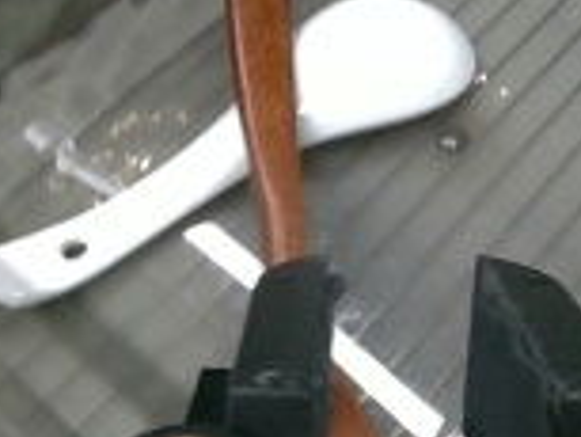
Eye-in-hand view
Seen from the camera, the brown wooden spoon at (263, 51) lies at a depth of 196 mm.
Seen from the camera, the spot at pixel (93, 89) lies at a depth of 221 mm.
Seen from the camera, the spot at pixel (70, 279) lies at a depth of 185 mm.
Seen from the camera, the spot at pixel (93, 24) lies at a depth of 231 mm.
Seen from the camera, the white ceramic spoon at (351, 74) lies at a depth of 203 mm.
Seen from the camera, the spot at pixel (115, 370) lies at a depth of 181 mm.
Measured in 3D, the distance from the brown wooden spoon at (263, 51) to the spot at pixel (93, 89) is 52 mm.
